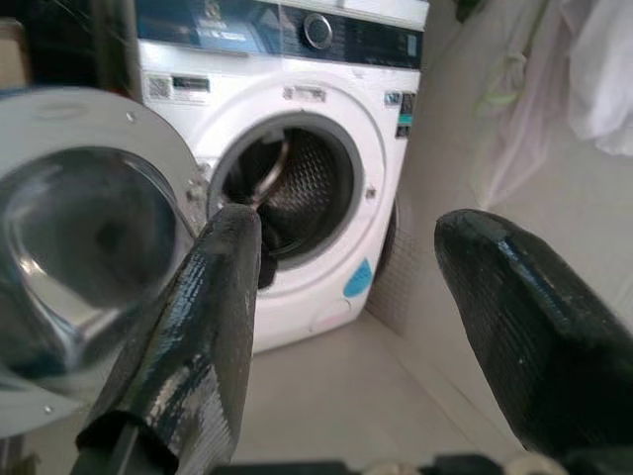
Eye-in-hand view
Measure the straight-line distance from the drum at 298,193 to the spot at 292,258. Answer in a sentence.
The distance is about 5.9 inches.
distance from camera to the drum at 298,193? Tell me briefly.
35.8 inches, roughly.
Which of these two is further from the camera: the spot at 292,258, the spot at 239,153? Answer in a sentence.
The spot at 292,258, it's more distant.
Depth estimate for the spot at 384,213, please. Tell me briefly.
Somewhere near 37.5 inches.
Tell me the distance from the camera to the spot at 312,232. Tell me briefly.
Around 36.8 inches.
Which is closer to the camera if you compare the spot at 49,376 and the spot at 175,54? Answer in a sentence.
The spot at 49,376 is the nearer one.
